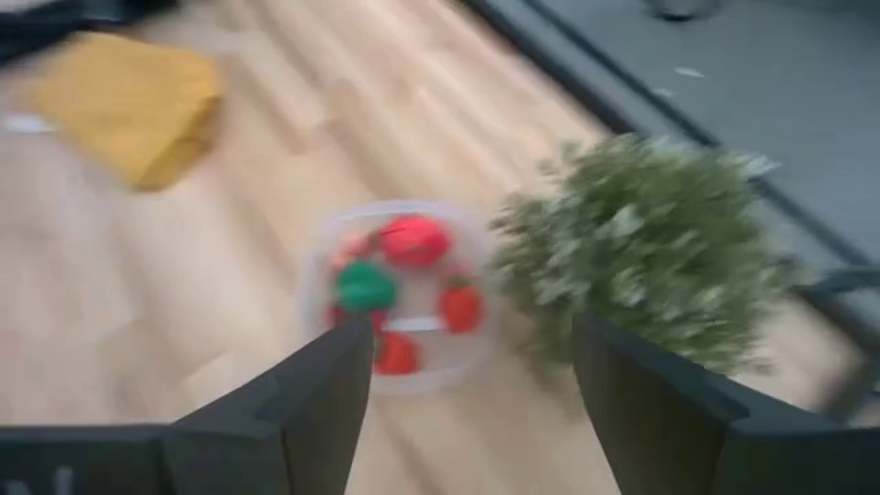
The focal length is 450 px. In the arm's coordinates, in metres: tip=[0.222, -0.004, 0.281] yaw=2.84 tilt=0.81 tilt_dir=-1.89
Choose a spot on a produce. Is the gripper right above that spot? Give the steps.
Produce: pixel (411, 241)
Going straight down, the gripper lands at: (444, 427)
Error right in the image ~ -0.030 m
Error up in the image ~ 0.153 m
Image right, in the arm's axes = (cos(yaw), sin(yaw)) = (cos(2.84), sin(2.84)) = (-0.955, 0.297)
Image up, in the arm's axes = (-sin(yaw), cos(yaw)) = (-0.297, -0.955)
Move = error right * image right + error up * image up = -0.030 * (-0.955, 0.297) + 0.153 * (-0.297, -0.955) = (-0.017, -0.155) m
Target = tip + move = (0.222, -0.004) + (-0.017, -0.155) = (0.205, -0.159) m
Length of the move = sqrt((-0.017)**2 + (-0.155)**2) = 0.156 m
Lined up (within 0.02 m)? 0.156 >= 0.02, so no
